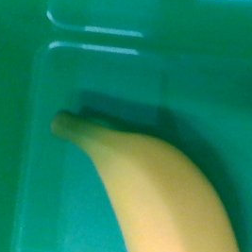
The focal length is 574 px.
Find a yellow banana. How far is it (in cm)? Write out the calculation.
Pixel: (175, 237)
Endpoints: (122, 234), (215, 192)
Span in the image = √((215 - 122)² + (234 - 192)²) = 102 px
Actual span ≈ 3.6 cm
Distance from the camera = focal length × actual span / span in the image = 574 × 3.6 / 102 = 20.3 cm
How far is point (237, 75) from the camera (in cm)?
22.1
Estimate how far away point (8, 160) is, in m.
0.22
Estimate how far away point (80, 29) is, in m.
0.22
